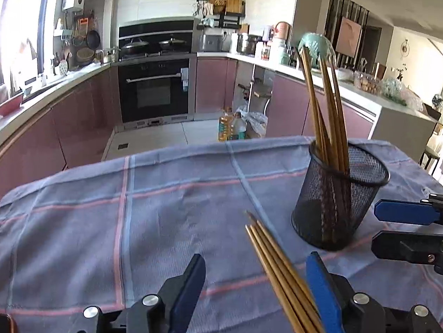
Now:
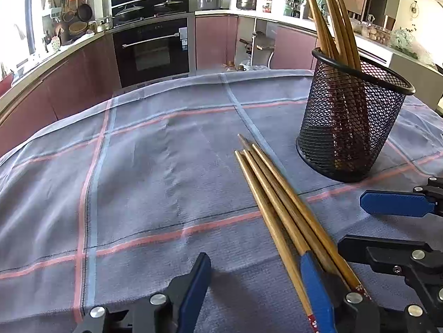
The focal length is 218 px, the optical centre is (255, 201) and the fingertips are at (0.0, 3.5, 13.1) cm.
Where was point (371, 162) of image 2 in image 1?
[351, 234]
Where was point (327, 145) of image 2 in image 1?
[316, 222]
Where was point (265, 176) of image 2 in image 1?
[268, 249]
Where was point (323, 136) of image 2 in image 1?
[313, 215]
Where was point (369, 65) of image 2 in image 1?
[355, 150]
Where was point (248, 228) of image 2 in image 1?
[257, 289]
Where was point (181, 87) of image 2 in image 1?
[194, 155]
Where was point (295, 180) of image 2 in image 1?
[290, 251]
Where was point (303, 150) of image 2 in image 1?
[297, 225]
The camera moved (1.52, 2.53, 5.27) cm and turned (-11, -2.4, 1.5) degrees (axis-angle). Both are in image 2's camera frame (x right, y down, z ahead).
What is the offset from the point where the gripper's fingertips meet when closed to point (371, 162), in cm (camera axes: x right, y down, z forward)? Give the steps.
Match in image 1: (351, 234)
Lens distortion: too large to triangulate
Depth ≈ 17.3 cm
Right of the camera ≈ 10.3 cm
Down from the camera ≈ -3.5 cm
From the fingertips = (right, down, depth) - fingertips = (10.3, -3.5, 17.3) - (0.0, 3.5, 13.1) = (10.3, -7.0, 4.2) cm
Would the fingertips close on that exact spot? no
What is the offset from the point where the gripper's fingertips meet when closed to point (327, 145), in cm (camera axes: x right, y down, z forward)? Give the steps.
Match in image 1: (316, 222)
Lens distortion: too large to triangulate
Depth ≈ 16.7 cm
Right of the camera ≈ 5.9 cm
Down from the camera ≈ -4.6 cm
From the fingertips = (right, down, depth) - fingertips = (5.9, -4.6, 16.7) - (0.0, 3.5, 13.1) = (5.9, -8.1, 3.6) cm
Would the fingertips close on that exact spot? no
